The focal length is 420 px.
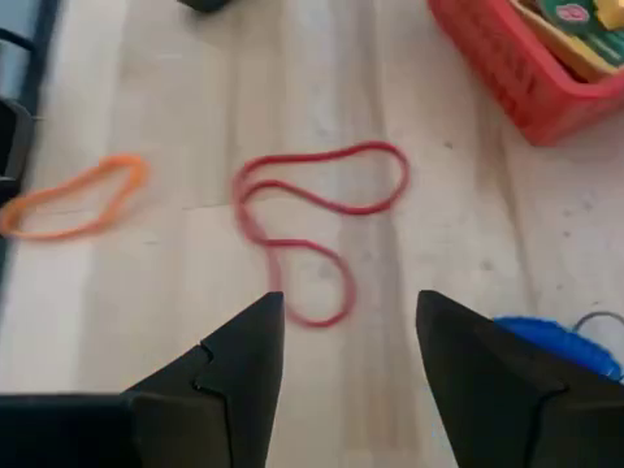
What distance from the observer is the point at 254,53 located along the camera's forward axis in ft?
0.699

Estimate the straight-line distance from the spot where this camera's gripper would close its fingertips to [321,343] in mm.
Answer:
58

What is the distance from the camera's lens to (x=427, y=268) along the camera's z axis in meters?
0.164

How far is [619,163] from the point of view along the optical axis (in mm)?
163

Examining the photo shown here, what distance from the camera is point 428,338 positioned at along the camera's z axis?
97mm

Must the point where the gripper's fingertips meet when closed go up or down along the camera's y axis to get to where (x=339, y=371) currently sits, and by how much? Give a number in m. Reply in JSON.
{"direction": "down", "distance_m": 0.033}

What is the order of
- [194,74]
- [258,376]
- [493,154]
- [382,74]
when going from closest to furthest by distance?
[258,376]
[493,154]
[382,74]
[194,74]

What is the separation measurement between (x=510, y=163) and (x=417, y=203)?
0.133 ft

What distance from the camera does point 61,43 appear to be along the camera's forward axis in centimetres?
24.3

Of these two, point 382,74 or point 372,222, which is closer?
point 372,222

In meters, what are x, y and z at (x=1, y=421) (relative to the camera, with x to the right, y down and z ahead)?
(-0.026, 0.016, 0.035)

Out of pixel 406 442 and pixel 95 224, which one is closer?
pixel 406 442

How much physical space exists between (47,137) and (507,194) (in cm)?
22.8

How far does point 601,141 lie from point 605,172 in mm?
14

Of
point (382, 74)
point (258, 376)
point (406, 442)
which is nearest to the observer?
point (258, 376)

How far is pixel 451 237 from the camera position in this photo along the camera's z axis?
6.52 inches

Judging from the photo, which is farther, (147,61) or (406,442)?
(147,61)

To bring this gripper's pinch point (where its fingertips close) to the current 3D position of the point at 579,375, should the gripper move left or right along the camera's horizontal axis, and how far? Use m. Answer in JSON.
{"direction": "right", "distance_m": 0.030}

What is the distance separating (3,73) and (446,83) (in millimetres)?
235

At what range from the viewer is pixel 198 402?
0.052 metres

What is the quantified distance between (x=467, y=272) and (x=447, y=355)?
0.267 ft

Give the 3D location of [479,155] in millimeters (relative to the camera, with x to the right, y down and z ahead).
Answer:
(69, -33, 174)

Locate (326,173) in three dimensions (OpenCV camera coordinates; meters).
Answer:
(0.007, -0.026, 0.185)

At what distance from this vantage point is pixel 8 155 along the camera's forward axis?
20.3 centimetres

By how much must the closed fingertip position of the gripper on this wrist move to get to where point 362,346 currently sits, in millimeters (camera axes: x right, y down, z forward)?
(9, 24, 50)

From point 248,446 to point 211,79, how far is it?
187 mm

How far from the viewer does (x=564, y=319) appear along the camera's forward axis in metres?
0.149
